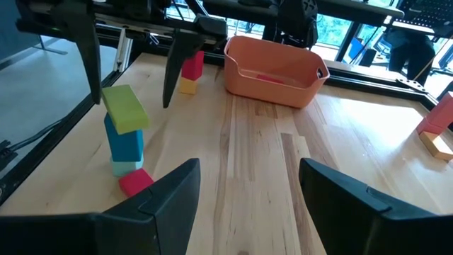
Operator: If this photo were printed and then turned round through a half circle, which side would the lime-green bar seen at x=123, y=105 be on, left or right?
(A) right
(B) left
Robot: A
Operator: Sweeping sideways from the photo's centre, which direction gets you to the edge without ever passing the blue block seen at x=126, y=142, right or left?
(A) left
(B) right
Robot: B
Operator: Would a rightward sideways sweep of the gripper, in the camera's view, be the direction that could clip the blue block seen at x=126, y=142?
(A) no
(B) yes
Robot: A
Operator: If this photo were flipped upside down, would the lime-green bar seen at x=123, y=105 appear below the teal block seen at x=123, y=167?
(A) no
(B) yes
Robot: B
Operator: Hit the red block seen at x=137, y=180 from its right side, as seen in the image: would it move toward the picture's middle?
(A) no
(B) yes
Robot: A
